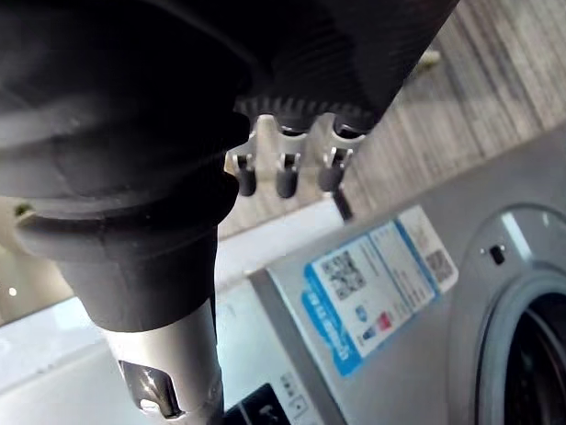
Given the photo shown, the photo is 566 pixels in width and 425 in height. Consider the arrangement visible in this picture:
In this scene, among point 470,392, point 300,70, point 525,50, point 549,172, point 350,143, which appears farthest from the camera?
point 525,50

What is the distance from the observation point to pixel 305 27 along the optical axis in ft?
0.18

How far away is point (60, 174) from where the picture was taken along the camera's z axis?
4.1cm

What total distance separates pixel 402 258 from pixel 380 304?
0.04 m

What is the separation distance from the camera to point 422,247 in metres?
0.22

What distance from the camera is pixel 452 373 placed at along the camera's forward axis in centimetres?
20.2

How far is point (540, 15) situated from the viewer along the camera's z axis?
1.575ft

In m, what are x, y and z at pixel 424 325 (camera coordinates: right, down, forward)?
(0.104, 0.083, 0.202)

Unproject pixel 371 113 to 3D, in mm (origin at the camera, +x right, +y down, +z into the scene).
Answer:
(30, -33, 94)

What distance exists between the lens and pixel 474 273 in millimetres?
243

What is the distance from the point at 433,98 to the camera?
670 mm

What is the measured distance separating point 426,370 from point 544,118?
58.3 centimetres

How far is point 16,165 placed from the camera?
1.59 inches

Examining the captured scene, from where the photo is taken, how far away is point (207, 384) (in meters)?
0.08

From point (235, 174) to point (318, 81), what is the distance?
0.11 meters

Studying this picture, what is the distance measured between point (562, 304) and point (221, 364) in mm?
367

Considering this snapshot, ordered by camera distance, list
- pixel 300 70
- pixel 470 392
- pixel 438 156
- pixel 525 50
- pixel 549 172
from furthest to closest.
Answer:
pixel 438 156
pixel 525 50
pixel 549 172
pixel 470 392
pixel 300 70

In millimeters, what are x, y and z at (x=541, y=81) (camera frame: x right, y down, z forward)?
(470, -238, 509)

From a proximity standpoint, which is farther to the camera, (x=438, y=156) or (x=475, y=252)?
(x=438, y=156)

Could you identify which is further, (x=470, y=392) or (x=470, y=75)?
(x=470, y=75)

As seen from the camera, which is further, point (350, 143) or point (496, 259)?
point (496, 259)

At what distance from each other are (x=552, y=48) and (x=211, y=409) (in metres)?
0.72
